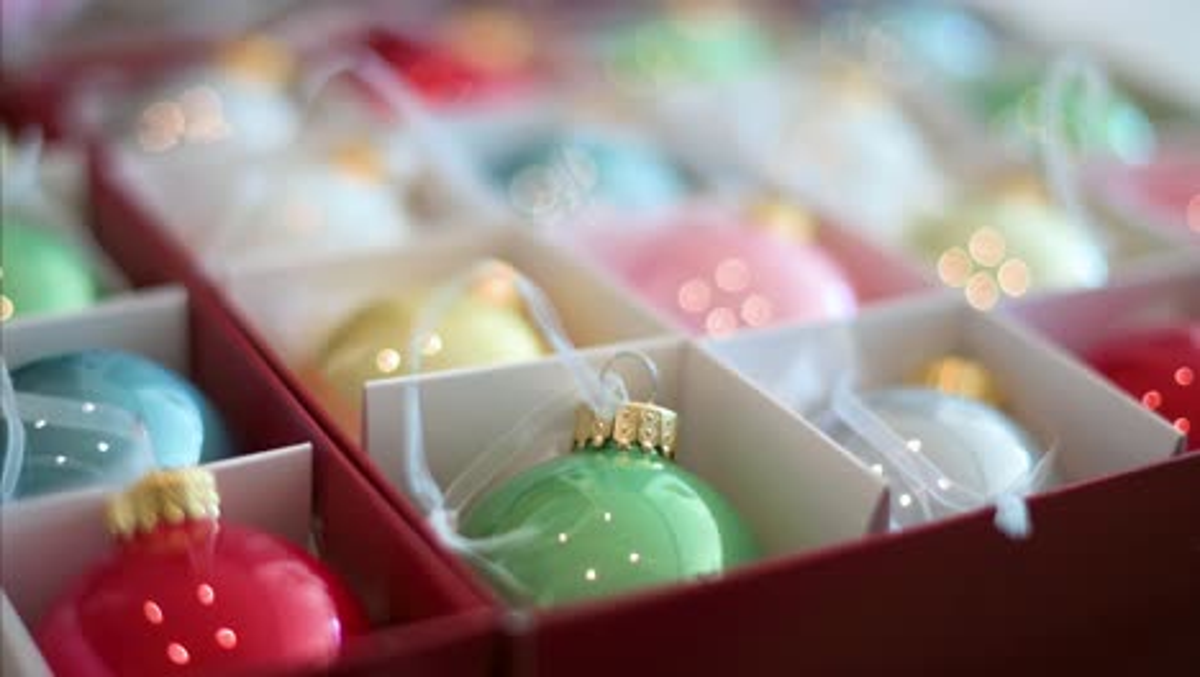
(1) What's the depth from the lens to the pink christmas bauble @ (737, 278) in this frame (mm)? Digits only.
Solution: 686
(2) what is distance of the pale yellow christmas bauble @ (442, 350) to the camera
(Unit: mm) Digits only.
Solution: 628
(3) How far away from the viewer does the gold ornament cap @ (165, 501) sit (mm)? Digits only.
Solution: 548
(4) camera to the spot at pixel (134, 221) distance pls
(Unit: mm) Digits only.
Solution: 700
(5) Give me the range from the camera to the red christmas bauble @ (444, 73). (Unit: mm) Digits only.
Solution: 870
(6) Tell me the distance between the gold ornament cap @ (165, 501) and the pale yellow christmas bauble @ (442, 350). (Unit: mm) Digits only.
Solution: 101
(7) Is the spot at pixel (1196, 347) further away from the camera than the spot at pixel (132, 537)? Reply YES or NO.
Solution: YES.
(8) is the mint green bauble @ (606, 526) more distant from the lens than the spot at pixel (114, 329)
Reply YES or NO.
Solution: NO.
